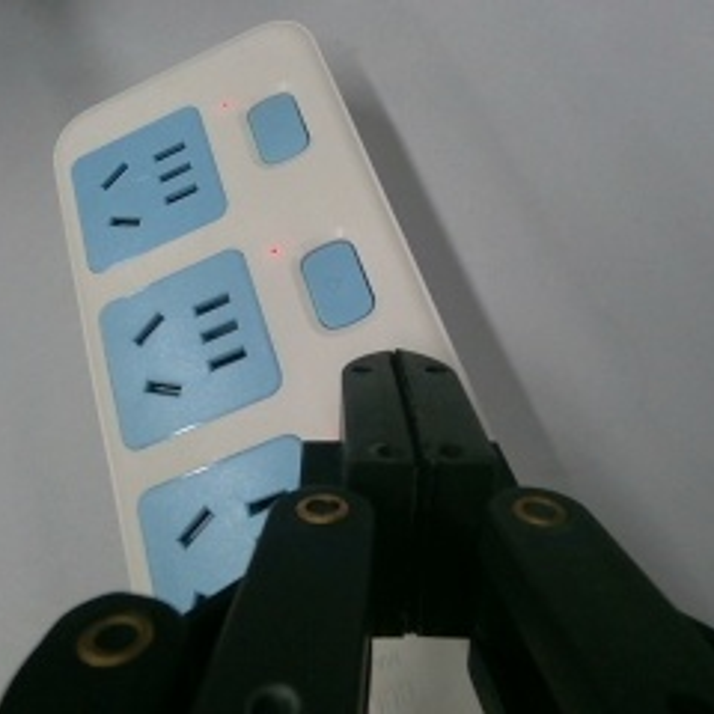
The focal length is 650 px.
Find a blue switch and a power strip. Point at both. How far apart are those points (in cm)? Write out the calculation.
Blue switch: pixel (278, 126), depth ≈ 14.3 cm
Power strip: pixel (245, 275), depth ≈ 13.1 cm
Difference in the image plane ≈ 3.5 cm
Depth difference = 14.3 - 13.1 = 1.2 cm
Distance = √(difference in the image plane² + depth difference²) = √(3.5² + 1.2²) = 3.7 cm
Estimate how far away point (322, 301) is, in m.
0.125
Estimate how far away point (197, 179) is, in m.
0.143
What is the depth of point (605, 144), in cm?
15.2
